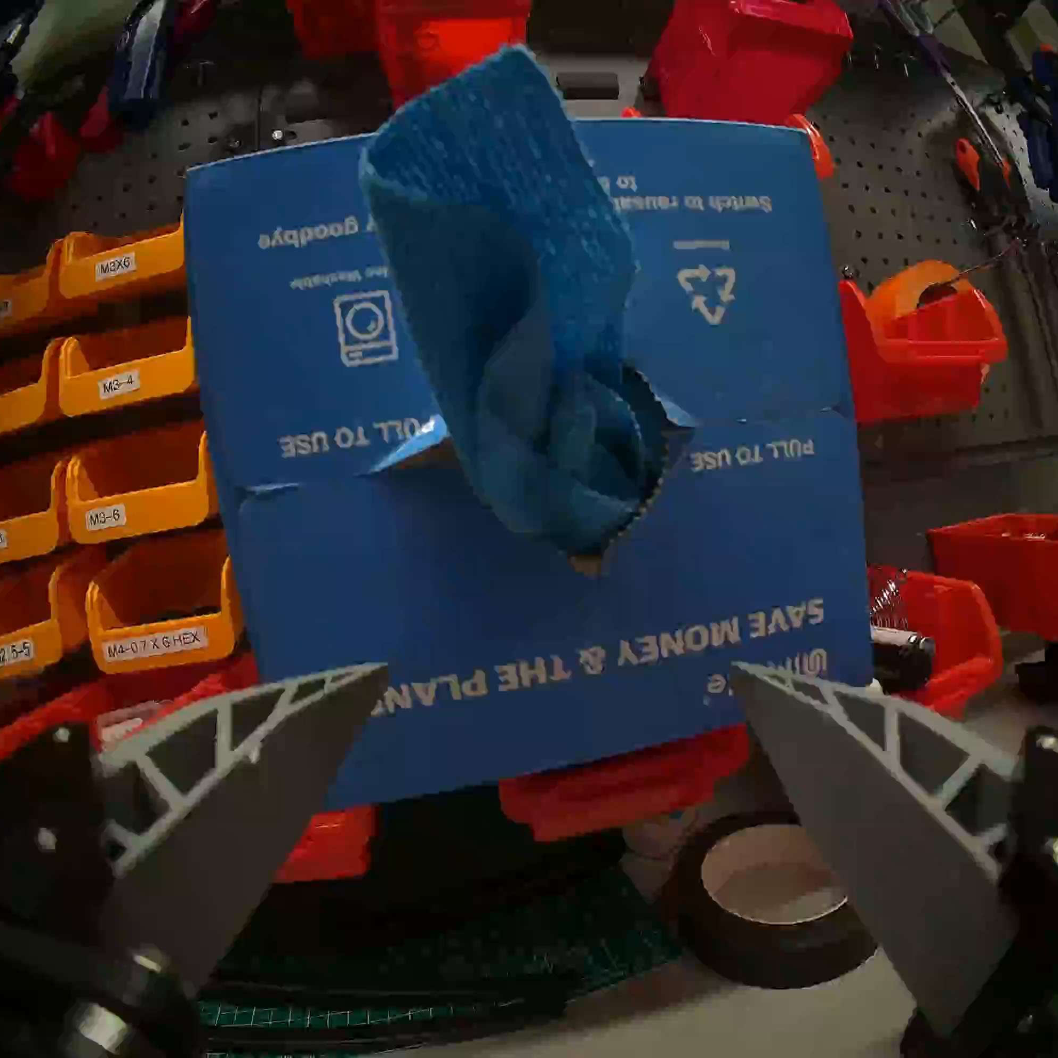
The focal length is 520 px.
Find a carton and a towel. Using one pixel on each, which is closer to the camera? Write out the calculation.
Carton: at (539, 591), depth ≈ 13.9 cm
Towel: at (512, 310), depth ≈ 9.3 cm
Comparison: 9.3 < 13.9
Answer: towel
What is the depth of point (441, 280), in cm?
8.5
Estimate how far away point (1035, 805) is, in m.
0.04
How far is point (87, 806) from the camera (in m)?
0.05
